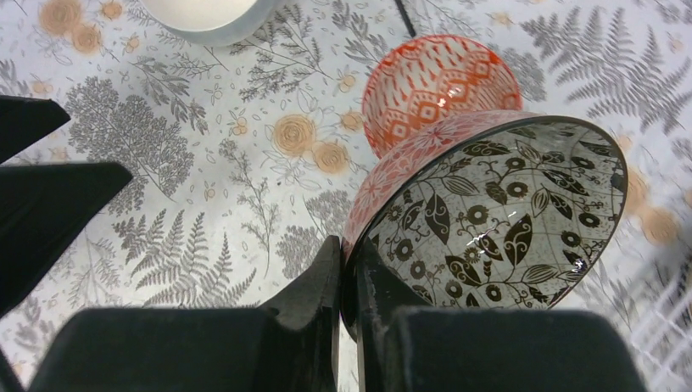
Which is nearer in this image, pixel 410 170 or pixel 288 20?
pixel 410 170

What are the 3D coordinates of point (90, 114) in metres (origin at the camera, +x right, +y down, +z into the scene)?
(-0.252, -0.080, 0.361)

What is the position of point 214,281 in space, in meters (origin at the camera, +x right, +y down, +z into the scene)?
(-0.117, 0.076, 0.329)

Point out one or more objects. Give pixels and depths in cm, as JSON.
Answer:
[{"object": "white bowl", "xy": [209, 7], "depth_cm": 34.0}, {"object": "orange patterned bowl", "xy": [438, 84], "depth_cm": 31.3}]

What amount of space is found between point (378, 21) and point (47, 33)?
338 mm

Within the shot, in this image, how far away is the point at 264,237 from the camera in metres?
0.33

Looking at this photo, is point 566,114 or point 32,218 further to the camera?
point 566,114

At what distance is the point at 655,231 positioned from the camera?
0.30m

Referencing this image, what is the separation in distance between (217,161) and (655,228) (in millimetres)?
384

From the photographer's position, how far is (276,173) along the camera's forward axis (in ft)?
1.10

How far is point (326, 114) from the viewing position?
337mm

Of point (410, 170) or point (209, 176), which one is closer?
point (410, 170)

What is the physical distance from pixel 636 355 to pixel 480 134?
11.90 inches

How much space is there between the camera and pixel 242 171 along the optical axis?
0.34 meters

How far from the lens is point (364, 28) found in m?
0.34

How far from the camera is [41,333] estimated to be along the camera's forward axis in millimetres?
338

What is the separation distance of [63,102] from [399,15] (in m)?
0.34

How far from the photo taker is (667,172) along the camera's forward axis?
0.30 meters
